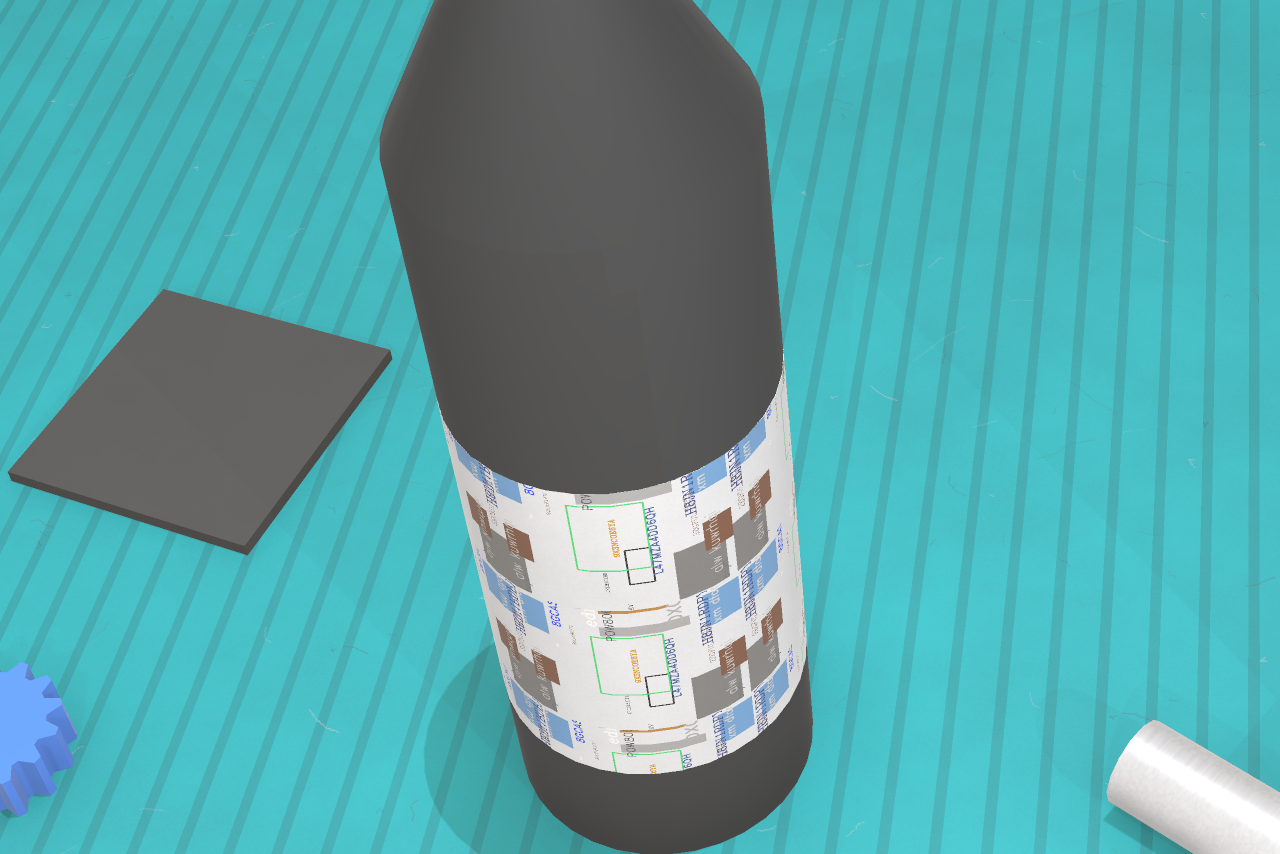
Prompt: What's the camera depth reading for the surface at (820, 779)?
(a) 66.1 centimetres
(b) 42.6 centimetres
Response: (a) 66.1 centimetres

Prompt: Quick one: depth of the tile at (202, 420)?
(a) 46.6 centimetres
(b) 78.6 centimetres
Response: (b) 78.6 centimetres

Prompt: which is nearer, the surface at (800, 384) or the surface at (731, 519)
(a) the surface at (800, 384)
(b) the surface at (731, 519)
Response: (b) the surface at (731, 519)

Prompt: What's the distance from my viewpoint to the surface at (519, 851)?
(a) 32.9 centimetres
(b) 65.5 centimetres
Response: (b) 65.5 centimetres

Prompt: What's the distance from my viewpoint to the surface at (1011, 79)?
(a) 87.8 centimetres
(b) 141.2 centimetres
Response: (a) 87.8 centimetres

Prompt: distance from camera to the surface at (82, 454)?
(a) 35.8 centimetres
(b) 169.8 centimetres
(c) 78.0 centimetres
Response: (c) 78.0 centimetres

Prompt: Estimate the distance from the camera to the surface at (129, 196).
(a) 148.7 centimetres
(b) 250.0 centimetres
(c) 52.6 centimetres
(d) 88.4 centimetres
Response: (d) 88.4 centimetres

